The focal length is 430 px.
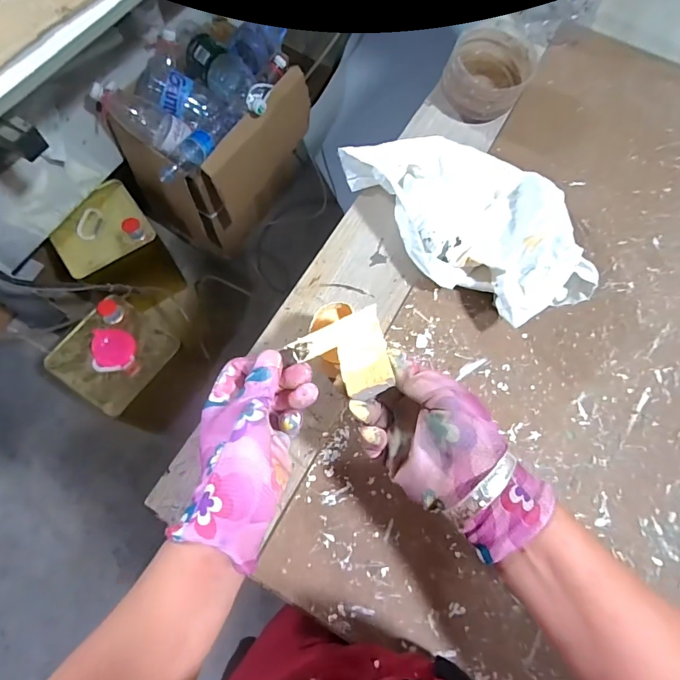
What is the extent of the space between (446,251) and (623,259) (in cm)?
22.3

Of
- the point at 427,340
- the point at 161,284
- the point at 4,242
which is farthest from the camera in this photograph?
the point at 161,284

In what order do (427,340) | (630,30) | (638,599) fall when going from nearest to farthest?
(638,599) < (427,340) < (630,30)

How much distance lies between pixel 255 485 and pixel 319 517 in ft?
0.428

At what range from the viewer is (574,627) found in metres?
0.244

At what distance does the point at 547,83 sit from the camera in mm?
597

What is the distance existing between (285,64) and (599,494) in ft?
4.076

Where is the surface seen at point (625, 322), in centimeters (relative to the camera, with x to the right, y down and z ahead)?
(31.3, -1.9, 47.5)

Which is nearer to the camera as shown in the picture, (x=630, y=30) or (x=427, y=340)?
(x=427, y=340)

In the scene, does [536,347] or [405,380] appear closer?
[405,380]

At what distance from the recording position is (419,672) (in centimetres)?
31.2

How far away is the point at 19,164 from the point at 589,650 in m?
1.288

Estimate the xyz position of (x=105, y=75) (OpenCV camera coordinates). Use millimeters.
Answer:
(-577, -652, 1071)

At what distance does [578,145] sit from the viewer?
0.557 metres

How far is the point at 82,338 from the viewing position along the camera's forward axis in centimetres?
109.6

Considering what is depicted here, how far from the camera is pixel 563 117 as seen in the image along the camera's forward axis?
570 millimetres

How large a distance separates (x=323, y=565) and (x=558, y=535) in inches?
8.12

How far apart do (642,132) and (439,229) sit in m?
0.352

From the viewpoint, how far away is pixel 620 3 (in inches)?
26.72

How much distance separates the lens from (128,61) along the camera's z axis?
3.608ft

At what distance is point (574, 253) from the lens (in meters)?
0.423

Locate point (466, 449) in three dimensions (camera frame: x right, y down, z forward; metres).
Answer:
(0.079, 0.068, 0.272)

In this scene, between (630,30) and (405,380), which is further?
(630,30)
